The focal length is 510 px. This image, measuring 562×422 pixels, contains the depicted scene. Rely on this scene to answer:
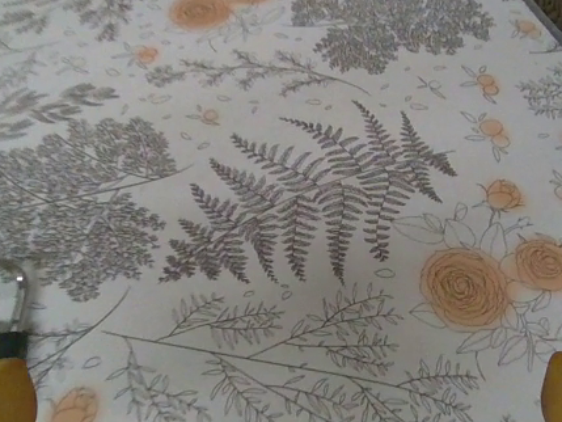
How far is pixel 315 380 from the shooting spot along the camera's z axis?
213mm

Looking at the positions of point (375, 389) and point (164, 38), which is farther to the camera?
point (164, 38)

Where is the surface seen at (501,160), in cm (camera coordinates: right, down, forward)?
(11.8, -2.7, 27.1)

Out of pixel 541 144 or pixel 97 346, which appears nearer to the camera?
pixel 97 346

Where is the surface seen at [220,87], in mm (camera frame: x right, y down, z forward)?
(-35, -73, 298)

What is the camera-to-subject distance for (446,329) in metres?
0.224

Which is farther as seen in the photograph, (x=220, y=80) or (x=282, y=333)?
(x=220, y=80)

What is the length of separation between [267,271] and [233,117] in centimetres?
9.6

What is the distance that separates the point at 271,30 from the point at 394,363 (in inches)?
8.50

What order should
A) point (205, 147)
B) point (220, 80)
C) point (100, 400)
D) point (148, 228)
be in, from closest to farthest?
point (100, 400) → point (148, 228) → point (205, 147) → point (220, 80)

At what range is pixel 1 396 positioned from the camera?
87 millimetres

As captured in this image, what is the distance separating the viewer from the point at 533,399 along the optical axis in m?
0.209

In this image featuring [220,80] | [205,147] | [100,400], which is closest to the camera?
[100,400]

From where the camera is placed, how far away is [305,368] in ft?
0.707

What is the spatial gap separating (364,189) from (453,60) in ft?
0.373

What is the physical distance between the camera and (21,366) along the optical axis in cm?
9.3

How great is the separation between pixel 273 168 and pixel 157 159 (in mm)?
62

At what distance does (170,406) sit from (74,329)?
56 mm

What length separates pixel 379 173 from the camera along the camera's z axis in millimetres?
266

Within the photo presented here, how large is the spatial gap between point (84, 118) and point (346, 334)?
18.5 centimetres

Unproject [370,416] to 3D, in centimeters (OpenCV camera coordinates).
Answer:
(3.5, 8.1, 20.6)

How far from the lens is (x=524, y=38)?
32.0cm

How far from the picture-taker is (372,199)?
258 mm
